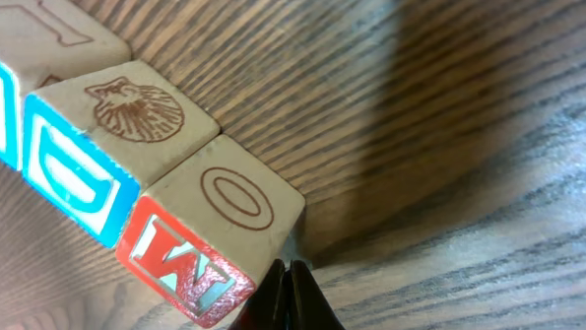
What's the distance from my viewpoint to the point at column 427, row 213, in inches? ~3.0 inches
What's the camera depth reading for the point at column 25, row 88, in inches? ~2.5 inches
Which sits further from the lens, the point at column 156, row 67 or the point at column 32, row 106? the point at column 156, row 67
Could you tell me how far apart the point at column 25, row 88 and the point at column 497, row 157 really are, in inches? ~3.8 inches
